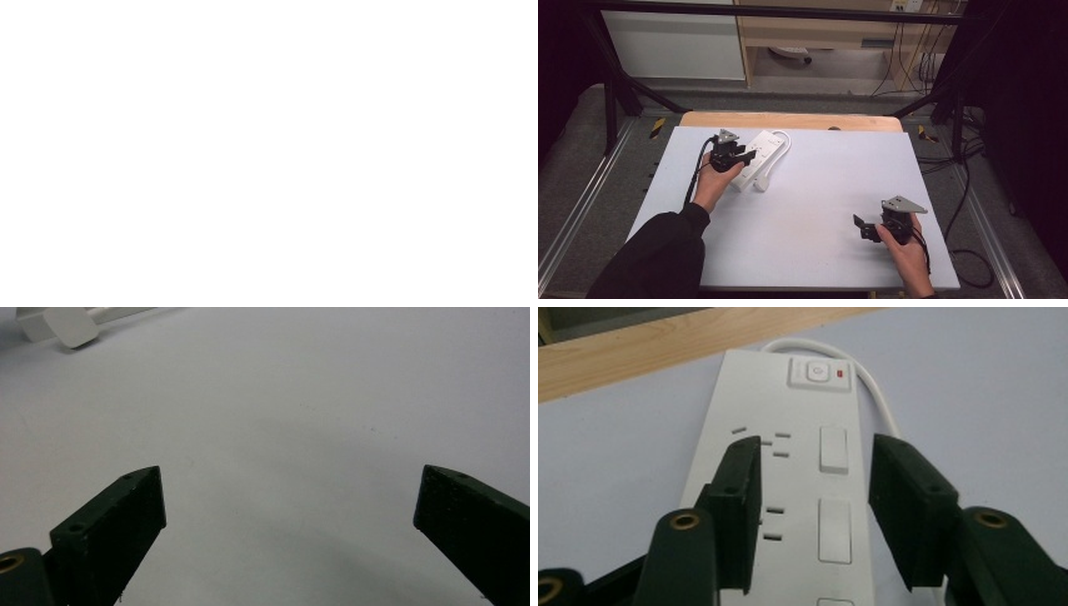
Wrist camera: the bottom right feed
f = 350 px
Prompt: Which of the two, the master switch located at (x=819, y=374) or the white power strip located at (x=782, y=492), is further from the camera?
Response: the master switch

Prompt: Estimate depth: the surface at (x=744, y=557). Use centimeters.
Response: approximately 7.8 cm

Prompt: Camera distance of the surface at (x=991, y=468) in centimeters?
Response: approximately 21.5 cm

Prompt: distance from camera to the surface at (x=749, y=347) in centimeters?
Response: approximately 26.6 cm

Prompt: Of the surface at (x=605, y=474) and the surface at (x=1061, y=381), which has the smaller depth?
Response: the surface at (x=605, y=474)

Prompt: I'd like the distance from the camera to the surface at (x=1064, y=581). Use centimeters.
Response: approximately 5.7 cm

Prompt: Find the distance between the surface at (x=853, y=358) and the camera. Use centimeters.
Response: approximately 25.7 cm

